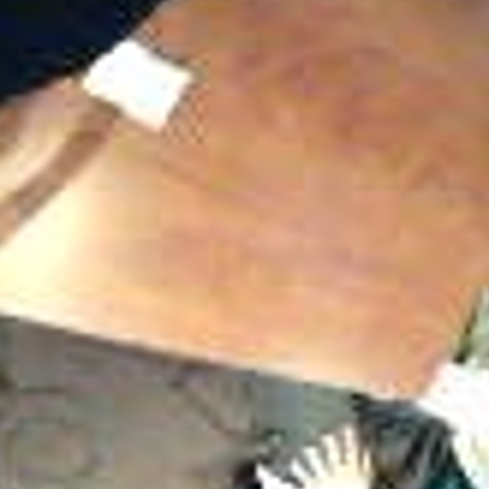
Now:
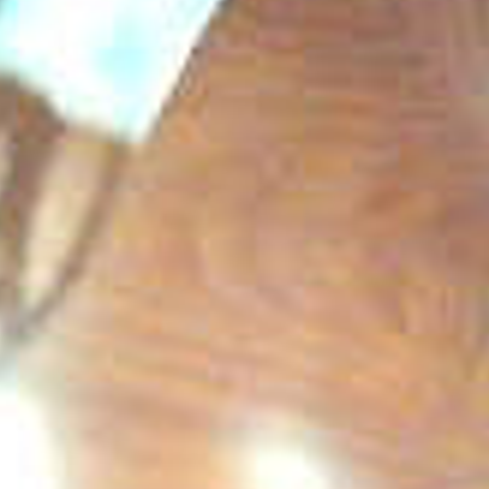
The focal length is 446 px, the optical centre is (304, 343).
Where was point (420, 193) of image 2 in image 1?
[274, 61]
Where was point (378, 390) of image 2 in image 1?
[270, 168]
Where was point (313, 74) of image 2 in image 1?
[205, 14]
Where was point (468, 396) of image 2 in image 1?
[346, 190]
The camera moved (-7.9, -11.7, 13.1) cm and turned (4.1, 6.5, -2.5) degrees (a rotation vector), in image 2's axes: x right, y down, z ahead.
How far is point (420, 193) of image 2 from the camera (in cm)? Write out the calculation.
In image 1: (274, 61)
Lens distortion: too large to triangulate
Depth ≈ 13.7 cm
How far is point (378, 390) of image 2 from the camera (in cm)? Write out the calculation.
In image 1: (270, 168)
Lens distortion: too large to triangulate
Depth ≈ 16.3 cm
